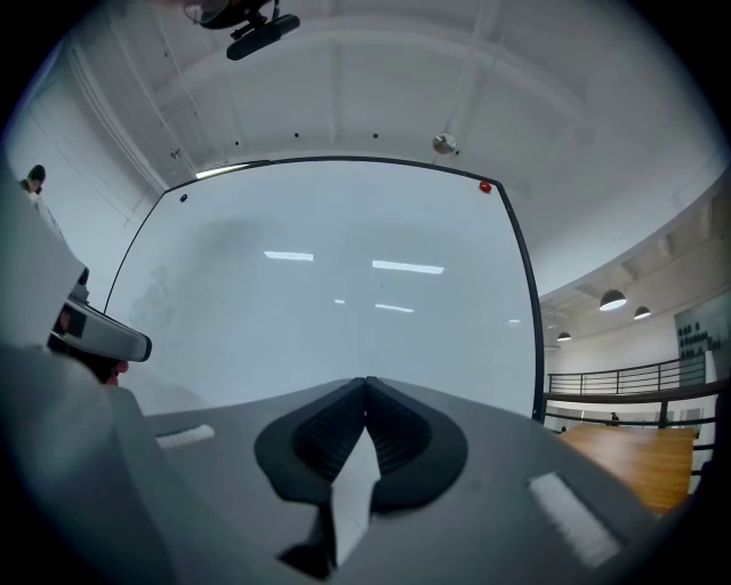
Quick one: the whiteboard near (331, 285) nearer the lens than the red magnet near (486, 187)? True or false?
True.
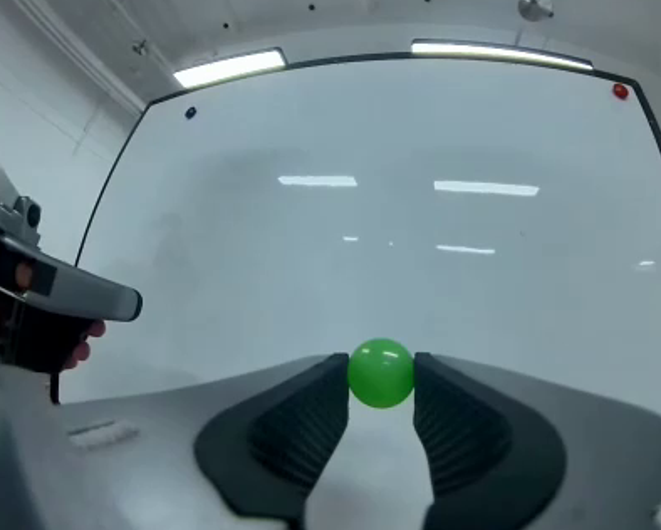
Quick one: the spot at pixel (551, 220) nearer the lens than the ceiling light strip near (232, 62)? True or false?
True.
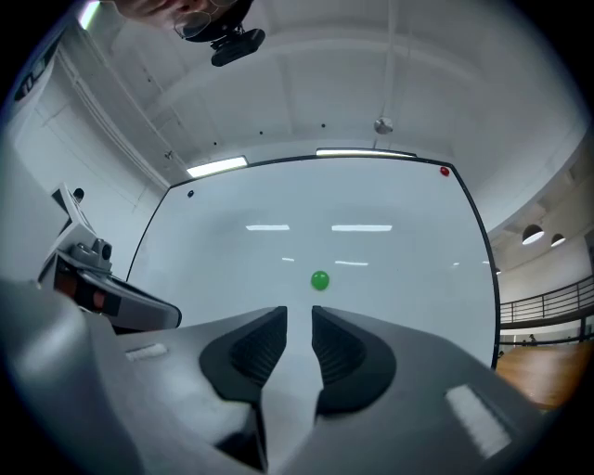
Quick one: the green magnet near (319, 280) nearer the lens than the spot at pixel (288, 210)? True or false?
True.
